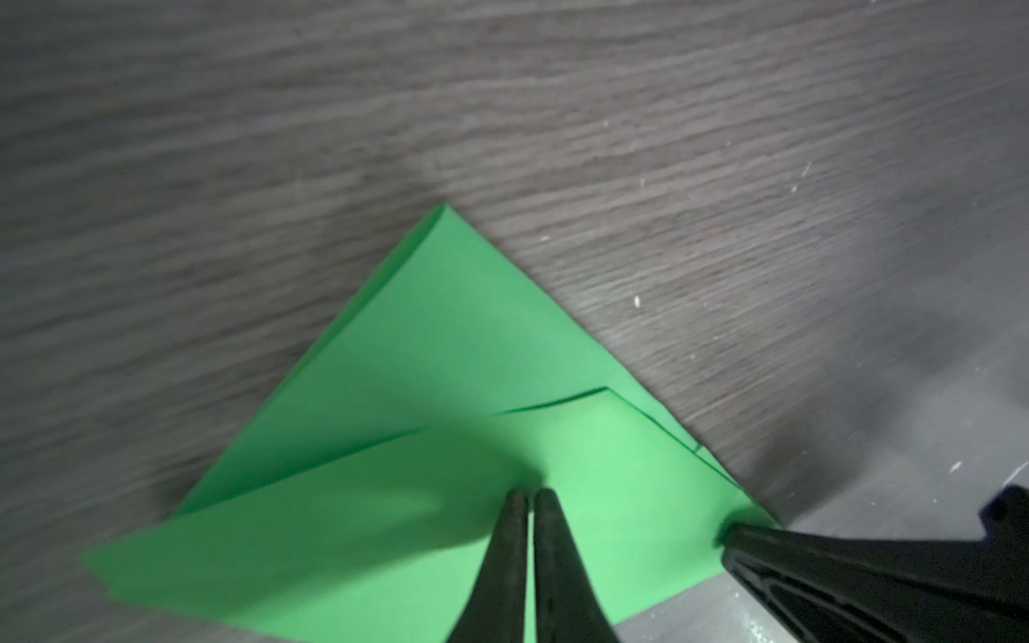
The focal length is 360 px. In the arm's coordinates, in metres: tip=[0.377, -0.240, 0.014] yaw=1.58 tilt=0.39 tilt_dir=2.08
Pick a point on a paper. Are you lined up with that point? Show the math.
Paper: at (344, 554)
Spot straight below the gripper: (519, 505)
Error right in the image ≈ -0.042 m
Error up in the image ≈ 0.004 m
Image right, in the arm's axes = (cos(yaw), sin(yaw)) = (cos(1.58), sin(1.58)) = (-0.009, 1.000)
Image up, in the arm's axes = (-sin(yaw), cos(yaw)) = (-1.000, -0.009)
Move = error right × image right + error up × image up = -0.042 × (-0.009, 1.000) + 0.004 × (-1.000, -0.009) = (-0.004, -0.042) m
Goal = tip + move = (0.377, -0.240) + (-0.004, -0.042) = (0.373, -0.282) m
Length of the move = √((-0.004)² + (-0.042)²) = 0.042 m
Lined up (within 0.02 m)? 0.042 ≥ 0.02, so no
